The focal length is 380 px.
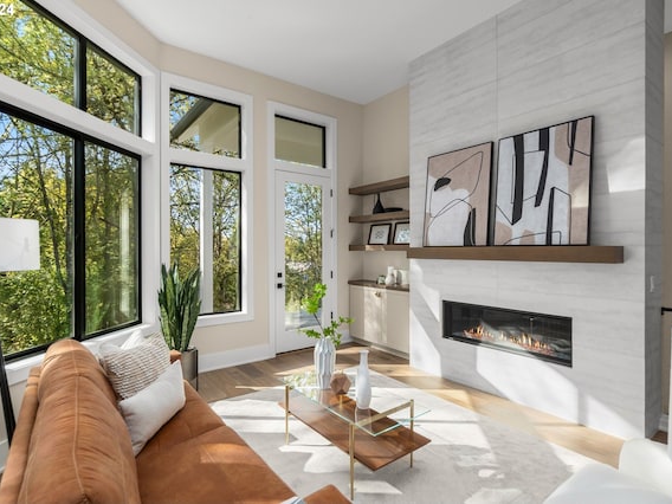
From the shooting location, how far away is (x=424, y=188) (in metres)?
4.03

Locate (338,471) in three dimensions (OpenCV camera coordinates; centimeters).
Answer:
(2, 126, 220)

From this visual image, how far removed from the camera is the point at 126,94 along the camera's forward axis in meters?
3.56

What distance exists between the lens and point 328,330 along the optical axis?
2.46 m

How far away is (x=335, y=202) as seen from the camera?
5133 mm

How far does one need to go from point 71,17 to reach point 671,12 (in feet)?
15.1

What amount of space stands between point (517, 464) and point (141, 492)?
2.02m

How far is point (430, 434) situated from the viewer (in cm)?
262

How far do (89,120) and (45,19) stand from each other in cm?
69

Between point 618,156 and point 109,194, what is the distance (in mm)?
4003

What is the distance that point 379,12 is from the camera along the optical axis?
3.33m

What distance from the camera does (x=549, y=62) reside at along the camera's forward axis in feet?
9.84

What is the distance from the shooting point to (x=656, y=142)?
2.62m

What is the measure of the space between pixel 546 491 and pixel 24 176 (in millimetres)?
3675

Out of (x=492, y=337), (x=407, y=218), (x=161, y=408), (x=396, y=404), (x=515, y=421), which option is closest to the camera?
(x=161, y=408)

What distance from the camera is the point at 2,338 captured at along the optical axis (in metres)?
2.41

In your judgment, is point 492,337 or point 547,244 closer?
point 547,244

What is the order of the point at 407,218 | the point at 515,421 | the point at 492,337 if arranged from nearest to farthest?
the point at 515,421 → the point at 492,337 → the point at 407,218

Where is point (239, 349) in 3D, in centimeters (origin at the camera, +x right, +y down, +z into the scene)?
(-108, 110, 433)

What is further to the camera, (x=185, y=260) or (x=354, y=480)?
(x=185, y=260)

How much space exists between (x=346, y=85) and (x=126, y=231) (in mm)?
3060

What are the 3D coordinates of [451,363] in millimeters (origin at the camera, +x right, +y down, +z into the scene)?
(1130, 1094, 3735)
